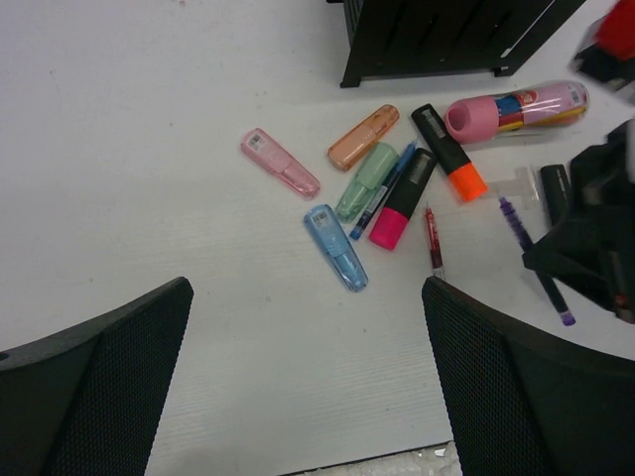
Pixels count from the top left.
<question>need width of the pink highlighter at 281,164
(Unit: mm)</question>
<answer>Roughly 25 millimetres.</answer>
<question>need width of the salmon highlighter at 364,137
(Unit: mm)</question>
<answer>Roughly 25 millimetres.</answer>
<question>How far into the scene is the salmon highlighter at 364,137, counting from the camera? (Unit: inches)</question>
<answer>Roughly 14.5 inches.</answer>
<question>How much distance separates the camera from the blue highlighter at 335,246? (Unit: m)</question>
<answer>Roughly 0.348 metres.</answer>
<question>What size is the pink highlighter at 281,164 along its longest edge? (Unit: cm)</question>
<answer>Roughly 8.5 centimetres.</answer>
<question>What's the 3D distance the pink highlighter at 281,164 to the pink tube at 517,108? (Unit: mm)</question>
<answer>Roughly 227 millimetres.</answer>
